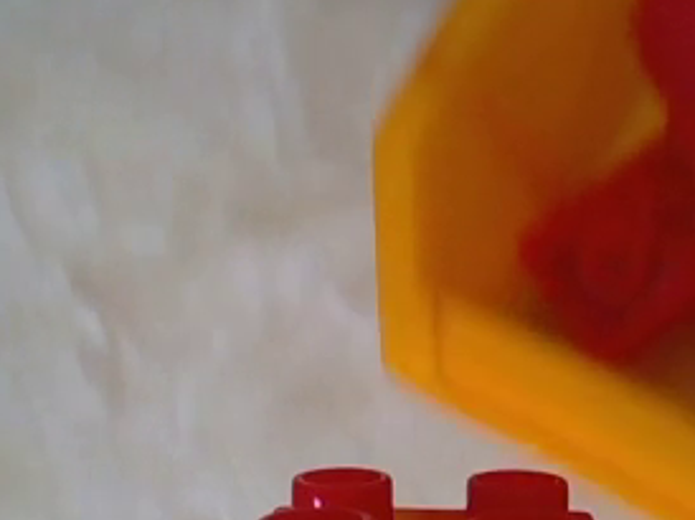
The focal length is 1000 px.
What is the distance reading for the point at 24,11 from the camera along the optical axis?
37.1 cm

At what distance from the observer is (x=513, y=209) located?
215 mm

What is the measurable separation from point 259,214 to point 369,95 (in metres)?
0.046

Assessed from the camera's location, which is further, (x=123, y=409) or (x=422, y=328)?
(x=123, y=409)

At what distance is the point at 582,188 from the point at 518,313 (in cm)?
3.3

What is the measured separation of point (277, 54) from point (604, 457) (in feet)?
0.566

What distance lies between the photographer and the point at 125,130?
330mm

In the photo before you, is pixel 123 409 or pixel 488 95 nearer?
pixel 488 95

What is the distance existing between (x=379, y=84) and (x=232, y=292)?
0.073 m

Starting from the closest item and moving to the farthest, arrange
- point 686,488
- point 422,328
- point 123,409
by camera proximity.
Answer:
point 686,488
point 422,328
point 123,409

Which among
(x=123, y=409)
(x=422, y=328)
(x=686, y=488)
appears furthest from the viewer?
(x=123, y=409)

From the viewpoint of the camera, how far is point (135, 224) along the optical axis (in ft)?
1.032

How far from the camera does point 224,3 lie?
327 mm

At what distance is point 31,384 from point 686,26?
0.220 metres

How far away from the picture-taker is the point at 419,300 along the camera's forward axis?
20.4cm

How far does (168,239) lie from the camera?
0.307 metres

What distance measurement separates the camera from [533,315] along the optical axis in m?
0.225

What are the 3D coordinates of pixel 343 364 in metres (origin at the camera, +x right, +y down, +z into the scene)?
(-0.001, 0.028, 0.265)

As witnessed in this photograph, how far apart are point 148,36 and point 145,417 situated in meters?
0.128

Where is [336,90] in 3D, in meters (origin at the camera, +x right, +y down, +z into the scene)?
(-0.003, -0.049, 0.296)

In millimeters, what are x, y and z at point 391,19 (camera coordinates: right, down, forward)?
(13, -69, 295)

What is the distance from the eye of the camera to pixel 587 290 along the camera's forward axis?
0.217m
